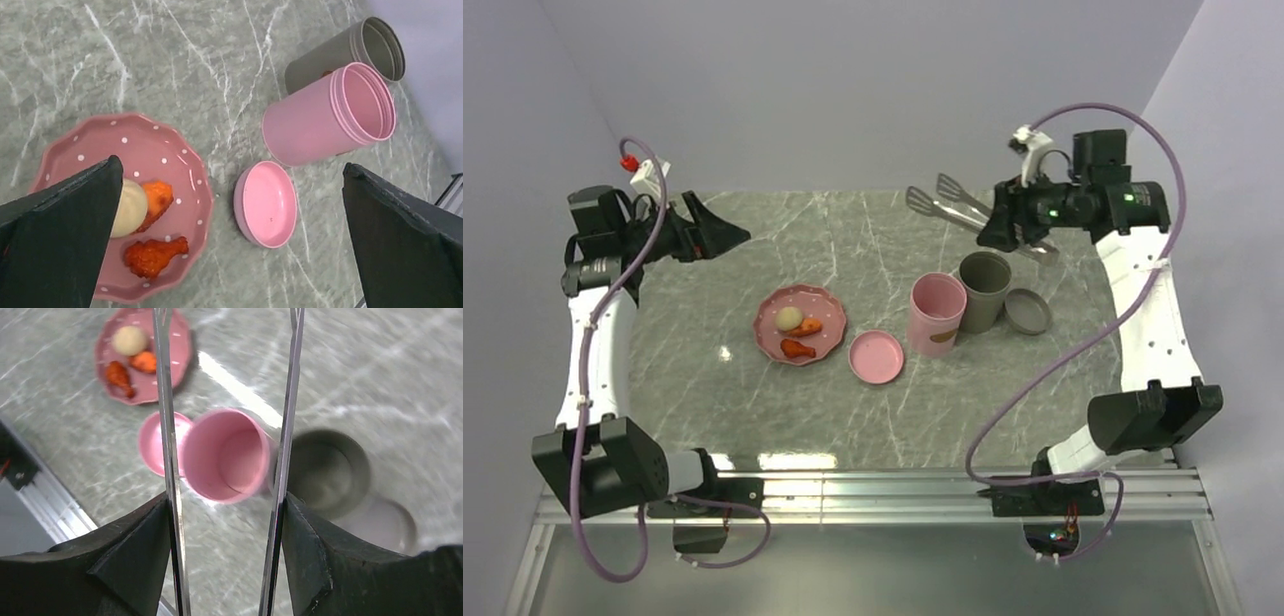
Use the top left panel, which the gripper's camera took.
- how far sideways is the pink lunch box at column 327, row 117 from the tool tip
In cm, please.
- It's 10.3 centimetres right.
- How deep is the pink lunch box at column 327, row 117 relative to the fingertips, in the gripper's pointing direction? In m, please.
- 0.231 metres along the approach axis.
